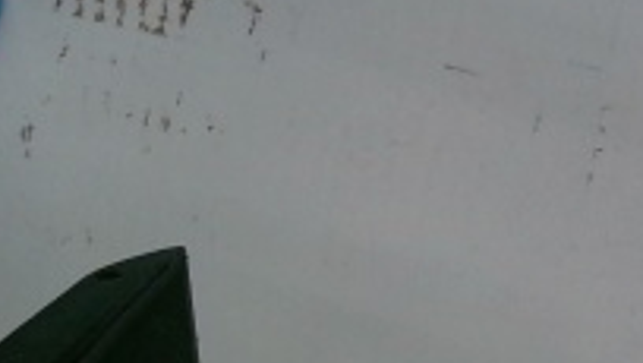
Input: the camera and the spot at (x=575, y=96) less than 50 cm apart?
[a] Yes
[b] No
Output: a
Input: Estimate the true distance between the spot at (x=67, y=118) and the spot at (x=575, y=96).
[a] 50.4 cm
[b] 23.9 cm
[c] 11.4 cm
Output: b
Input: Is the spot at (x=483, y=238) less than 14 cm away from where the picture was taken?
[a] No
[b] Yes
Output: a
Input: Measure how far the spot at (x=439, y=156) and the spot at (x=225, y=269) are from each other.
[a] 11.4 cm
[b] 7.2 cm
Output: a
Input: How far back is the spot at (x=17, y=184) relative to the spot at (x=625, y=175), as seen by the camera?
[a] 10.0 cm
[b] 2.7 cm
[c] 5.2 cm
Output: a
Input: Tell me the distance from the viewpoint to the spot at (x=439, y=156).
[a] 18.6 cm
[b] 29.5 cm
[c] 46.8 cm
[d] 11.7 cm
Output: b
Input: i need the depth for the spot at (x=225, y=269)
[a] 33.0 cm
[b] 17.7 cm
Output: a
